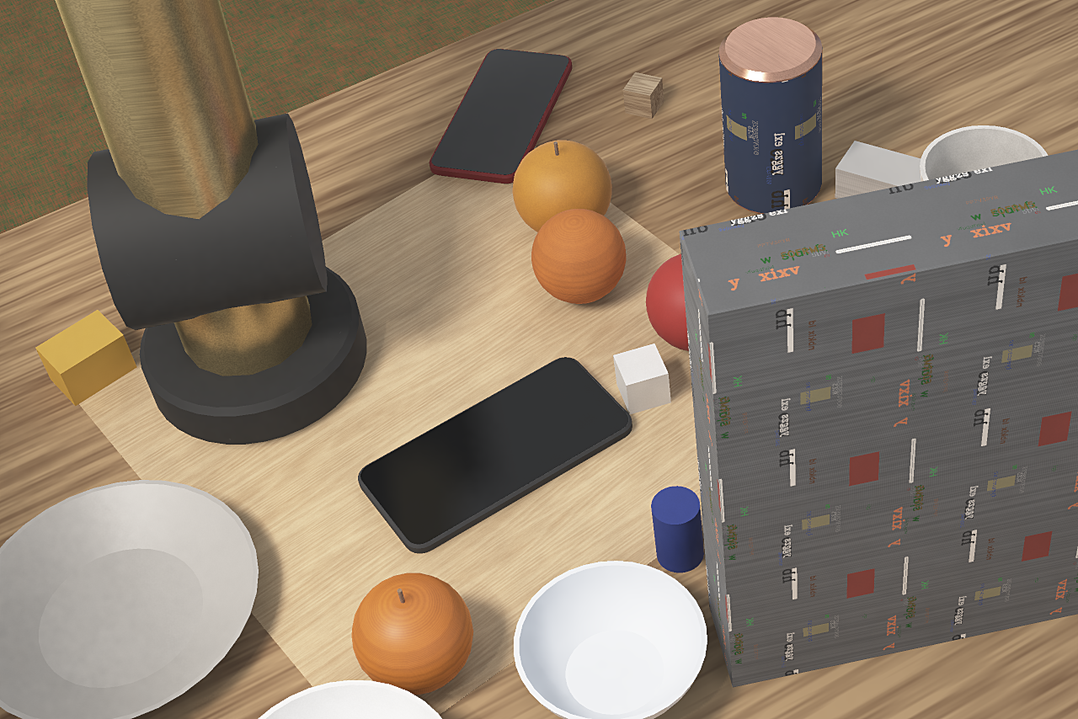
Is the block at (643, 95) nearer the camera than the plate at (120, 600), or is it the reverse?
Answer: the plate
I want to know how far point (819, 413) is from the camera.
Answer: around 78.0 centimetres
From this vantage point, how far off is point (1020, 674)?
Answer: around 91.6 centimetres
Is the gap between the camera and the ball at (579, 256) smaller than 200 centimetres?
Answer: yes
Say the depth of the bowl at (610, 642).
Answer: around 95.5 centimetres
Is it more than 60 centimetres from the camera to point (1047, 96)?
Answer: yes
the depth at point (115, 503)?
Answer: around 104.8 centimetres
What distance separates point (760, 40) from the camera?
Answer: around 111.4 centimetres
